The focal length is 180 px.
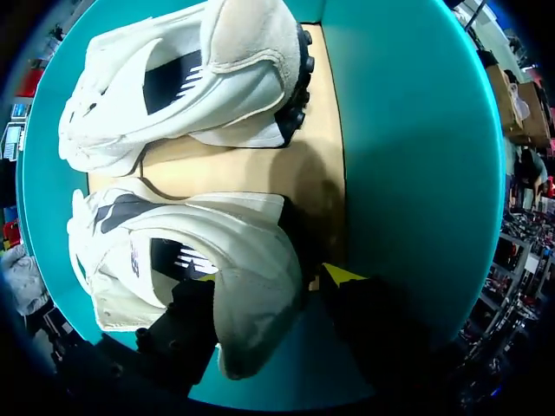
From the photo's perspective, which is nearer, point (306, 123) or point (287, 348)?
point (287, 348)

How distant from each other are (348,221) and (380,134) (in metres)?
0.090

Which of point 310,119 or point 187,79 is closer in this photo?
point 187,79

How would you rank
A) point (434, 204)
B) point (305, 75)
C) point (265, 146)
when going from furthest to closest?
point (265, 146)
point (305, 75)
point (434, 204)

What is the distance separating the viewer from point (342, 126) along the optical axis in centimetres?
14.2

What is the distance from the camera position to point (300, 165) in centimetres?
15.5

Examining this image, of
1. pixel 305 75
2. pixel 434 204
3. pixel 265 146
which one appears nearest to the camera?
pixel 434 204

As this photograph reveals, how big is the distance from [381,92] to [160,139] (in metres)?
0.196

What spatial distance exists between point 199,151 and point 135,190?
86mm

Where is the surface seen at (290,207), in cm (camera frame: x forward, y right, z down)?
(16.0, 0.8, 0.7)

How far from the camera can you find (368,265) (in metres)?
0.112

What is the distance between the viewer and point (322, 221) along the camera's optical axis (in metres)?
0.161

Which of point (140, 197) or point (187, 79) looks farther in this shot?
point (140, 197)

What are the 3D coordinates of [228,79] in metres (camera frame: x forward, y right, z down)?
(0.057, -0.020, -0.046)

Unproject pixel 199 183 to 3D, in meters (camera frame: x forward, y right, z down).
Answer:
(0.160, -0.077, -0.015)

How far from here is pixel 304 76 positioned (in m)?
0.088

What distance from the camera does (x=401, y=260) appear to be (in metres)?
0.072

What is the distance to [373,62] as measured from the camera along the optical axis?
0.229ft

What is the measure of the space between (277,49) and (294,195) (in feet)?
0.389

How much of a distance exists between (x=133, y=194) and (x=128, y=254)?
98mm

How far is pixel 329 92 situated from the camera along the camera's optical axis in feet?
0.473

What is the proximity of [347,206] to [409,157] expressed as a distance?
9.8cm

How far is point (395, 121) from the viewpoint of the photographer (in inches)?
2.67
